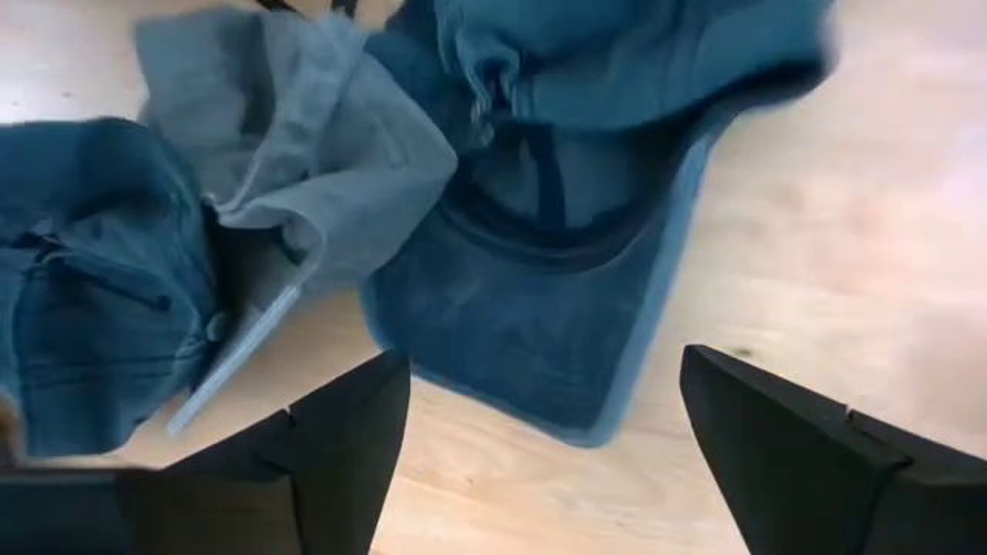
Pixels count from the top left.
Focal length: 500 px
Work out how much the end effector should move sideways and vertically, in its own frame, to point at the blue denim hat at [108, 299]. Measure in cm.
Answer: 24.0 centimetres left / 5.7 centimetres down
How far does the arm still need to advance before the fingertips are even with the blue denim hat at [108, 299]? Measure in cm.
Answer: 17.3 centimetres
